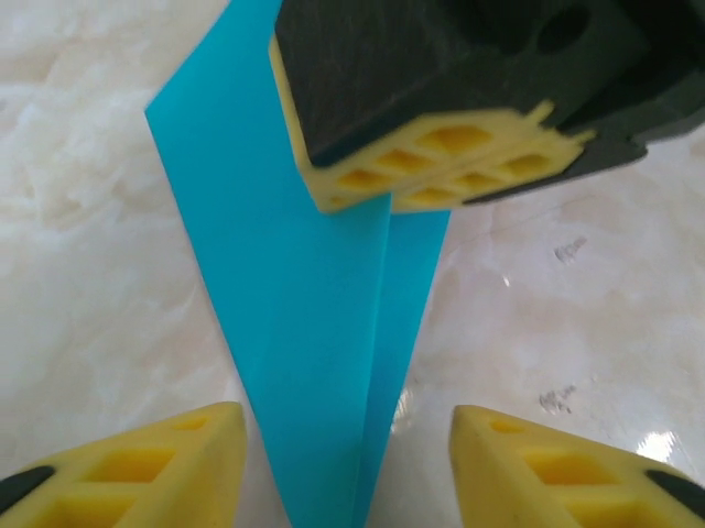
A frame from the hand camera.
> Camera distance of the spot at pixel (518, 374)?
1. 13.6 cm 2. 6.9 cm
1
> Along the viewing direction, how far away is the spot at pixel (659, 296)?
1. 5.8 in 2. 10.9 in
1
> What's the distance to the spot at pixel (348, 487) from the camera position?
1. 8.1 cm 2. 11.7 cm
2
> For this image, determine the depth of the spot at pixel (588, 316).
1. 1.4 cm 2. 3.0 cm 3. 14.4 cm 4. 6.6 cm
3
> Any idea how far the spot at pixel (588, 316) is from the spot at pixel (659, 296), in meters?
0.027 m.
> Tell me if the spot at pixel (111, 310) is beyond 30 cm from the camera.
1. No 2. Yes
1
